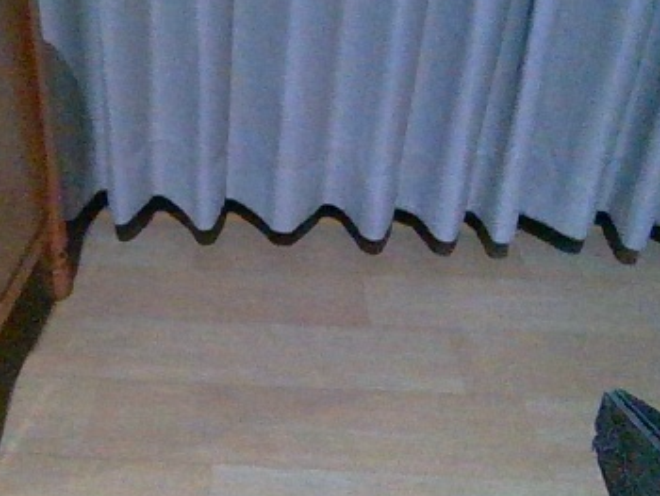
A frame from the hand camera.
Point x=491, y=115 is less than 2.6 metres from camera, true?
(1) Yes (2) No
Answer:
1
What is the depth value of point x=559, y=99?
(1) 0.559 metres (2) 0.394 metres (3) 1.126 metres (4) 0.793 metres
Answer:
3
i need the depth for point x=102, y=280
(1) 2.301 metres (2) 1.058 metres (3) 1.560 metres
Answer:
2
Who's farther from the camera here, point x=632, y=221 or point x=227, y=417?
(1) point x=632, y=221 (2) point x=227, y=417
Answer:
1
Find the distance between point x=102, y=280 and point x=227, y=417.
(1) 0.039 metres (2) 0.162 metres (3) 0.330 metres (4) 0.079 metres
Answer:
3
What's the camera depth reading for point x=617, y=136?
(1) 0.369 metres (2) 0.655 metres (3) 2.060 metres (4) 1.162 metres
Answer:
4
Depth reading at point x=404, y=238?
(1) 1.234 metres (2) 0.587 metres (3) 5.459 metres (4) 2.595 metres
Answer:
1
